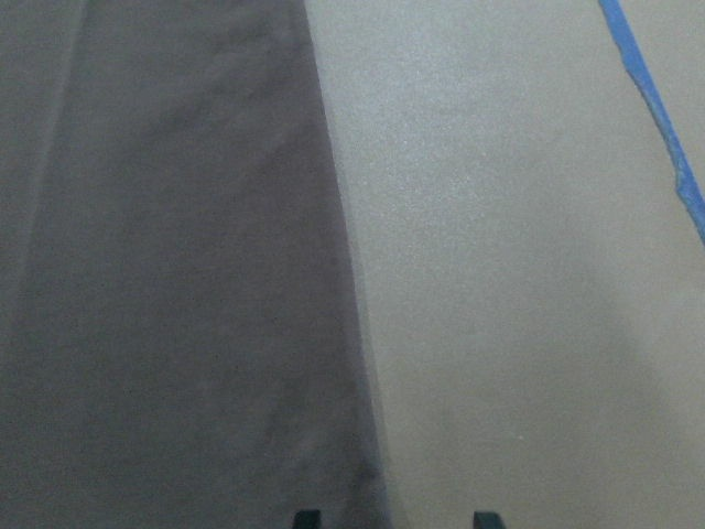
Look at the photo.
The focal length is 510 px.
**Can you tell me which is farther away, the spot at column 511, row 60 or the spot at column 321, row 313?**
spot at column 511, row 60

